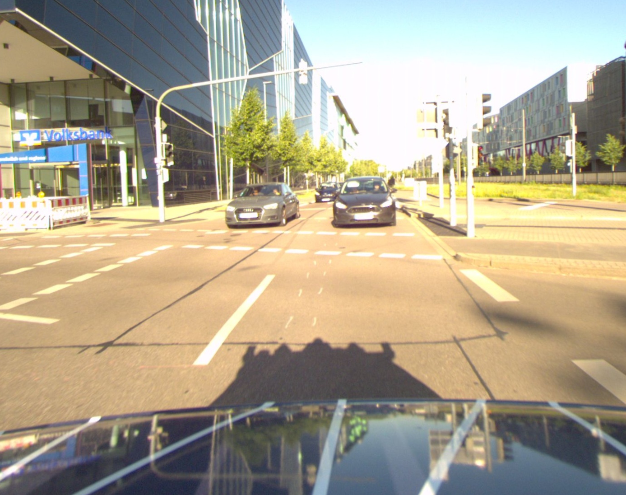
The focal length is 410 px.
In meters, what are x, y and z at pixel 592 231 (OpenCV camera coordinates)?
(5.39, -0.31, 7.56)

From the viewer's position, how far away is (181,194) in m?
26.3

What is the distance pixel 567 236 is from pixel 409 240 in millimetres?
2910

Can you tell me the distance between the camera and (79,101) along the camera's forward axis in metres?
26.7

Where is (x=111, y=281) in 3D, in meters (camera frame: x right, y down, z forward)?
(-3.34, 0.52, 7.28)

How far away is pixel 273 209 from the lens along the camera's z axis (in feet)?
40.4

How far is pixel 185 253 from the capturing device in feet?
31.0

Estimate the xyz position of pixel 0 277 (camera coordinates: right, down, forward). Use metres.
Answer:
(-5.60, 0.47, 7.99)

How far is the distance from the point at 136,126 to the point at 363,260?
23.1 m

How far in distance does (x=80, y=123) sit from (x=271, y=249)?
76.5 feet

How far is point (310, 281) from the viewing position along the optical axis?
6.49 metres

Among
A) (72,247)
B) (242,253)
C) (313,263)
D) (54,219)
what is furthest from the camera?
(54,219)

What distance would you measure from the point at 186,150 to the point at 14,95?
38.9 feet

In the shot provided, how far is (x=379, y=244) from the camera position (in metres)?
7.20

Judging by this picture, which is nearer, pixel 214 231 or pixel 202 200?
pixel 214 231

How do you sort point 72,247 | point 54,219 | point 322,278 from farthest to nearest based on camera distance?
point 54,219, point 72,247, point 322,278

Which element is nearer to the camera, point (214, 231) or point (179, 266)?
point (179, 266)

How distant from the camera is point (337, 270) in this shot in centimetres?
714

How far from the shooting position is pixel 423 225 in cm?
904

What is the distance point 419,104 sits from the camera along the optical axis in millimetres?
15830

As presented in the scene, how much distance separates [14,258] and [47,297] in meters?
4.43

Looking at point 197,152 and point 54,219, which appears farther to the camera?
point 197,152

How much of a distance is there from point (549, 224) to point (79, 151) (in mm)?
24753
